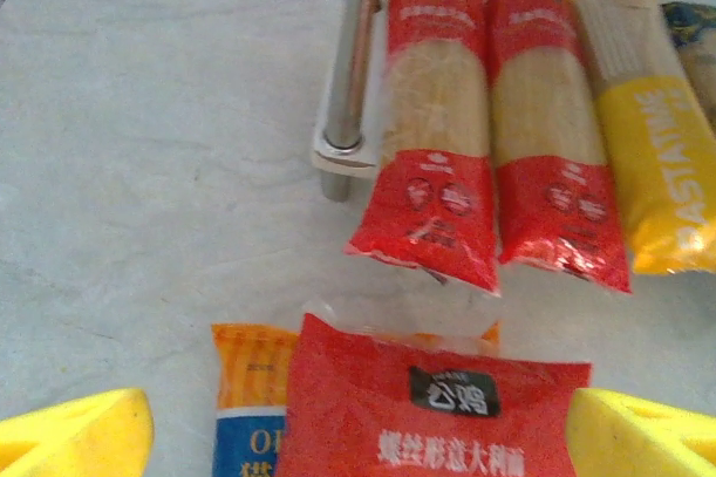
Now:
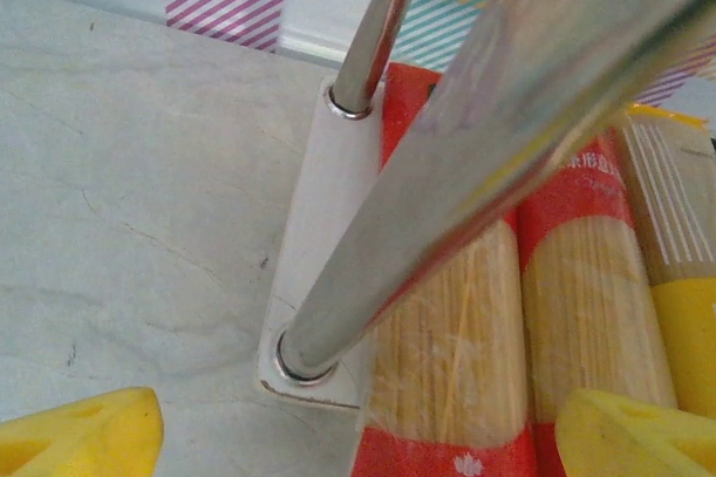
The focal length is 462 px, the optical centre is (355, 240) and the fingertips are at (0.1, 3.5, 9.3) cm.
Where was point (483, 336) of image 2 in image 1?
[451, 104]
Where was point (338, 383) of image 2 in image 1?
[363, 153]
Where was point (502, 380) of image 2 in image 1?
[464, 124]
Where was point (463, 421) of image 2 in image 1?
[435, 138]
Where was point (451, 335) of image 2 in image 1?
[430, 104]
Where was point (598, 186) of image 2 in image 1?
[545, 29]
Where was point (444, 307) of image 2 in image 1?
[425, 92]
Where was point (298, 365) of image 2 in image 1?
[338, 140]
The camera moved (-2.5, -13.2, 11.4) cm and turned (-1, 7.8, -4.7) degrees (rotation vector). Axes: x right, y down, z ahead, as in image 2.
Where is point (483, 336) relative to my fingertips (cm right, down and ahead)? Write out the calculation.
Same point in image 1: (451, 104)
Lens distortion: small
Corrected for the turn = (451, 104) rotated by (1, -7.8, 4.7) degrees = (398, 104)
Parallax in y = 104 − 336 = -232 px
Pixels from centre = 104 − 240 = -136 px
Depth = (focal length × move down − pixels from centre × move ahead) ÷ parallax = (462 × (-13.2) − (-136) × 11.4) ÷ (-232) = (-6098.4 − (-1550.4)) ÷ (-232) = -4548 ÷ (-232) = 19.6 cm
Right of the camera = (x − centre x) × depth ÷ focal length = (483 − 355) × 19.6 ÷ 462 = 5.4 cm
Down from the camera = (y − centre y) × depth ÷ focal length = (336 − 240) × 19.6 ÷ 462 = 4.1 cm
From the fingertips = (right, down, depth) − fingertips = (5.4, 4.1, 19.6) − (0.1, 3.5, 9.3) = (5.3, 0.6, 10.3) cm
Between the fingers? no
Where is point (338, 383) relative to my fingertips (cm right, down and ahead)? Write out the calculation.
Same point in image 1: (363, 153)
Lens distortion: small
Corrected for the turn = (363, 153) rotated by (1, -7.8, 4.7) degrees = (307, 142)
Parallax in y = 142 − 383 = -241 px
Pixels from centre = 142 − 240 = -98 px
Depth = (focal length × move down − pixels from centre × move ahead) ÷ parallax = (462 × (-13.2) − (-98) × 11.4) ÷ (-241) = (-6098.4 − (-1117.2)) ÷ (-241) = -4981.2 ÷ (-241) = 20.7 cm
Right of the camera = (x − centre x) × depth ÷ focal length = (338 − 355) × 20.7 ÷ 462 = -0.8 cm
Down from the camera = (y − centre y) × depth ÷ focal length = (383 − 240) × 20.7 ÷ 462 = 6.4 cm
From the fingertips = (right, down, depth) − fingertips = (-0.8, 6.4, 20.7) − (0.1, 3.5, 9.3) = (-0.9, 2.9, 11.4) cm
Between the fingers? no
